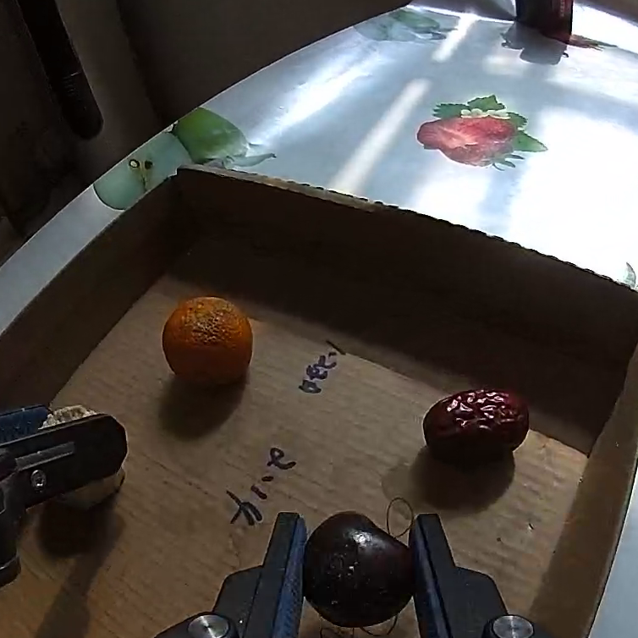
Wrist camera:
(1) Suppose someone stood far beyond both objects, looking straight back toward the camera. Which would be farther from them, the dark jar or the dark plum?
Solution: The dark plum
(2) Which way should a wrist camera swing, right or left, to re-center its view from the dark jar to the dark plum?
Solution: Left
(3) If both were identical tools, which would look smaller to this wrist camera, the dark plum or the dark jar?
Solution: The dark jar
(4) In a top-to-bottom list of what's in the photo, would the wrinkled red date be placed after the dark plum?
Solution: No
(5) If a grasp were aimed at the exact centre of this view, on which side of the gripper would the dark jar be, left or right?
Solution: Right
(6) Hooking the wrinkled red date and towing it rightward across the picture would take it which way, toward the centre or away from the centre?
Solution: Away from the centre
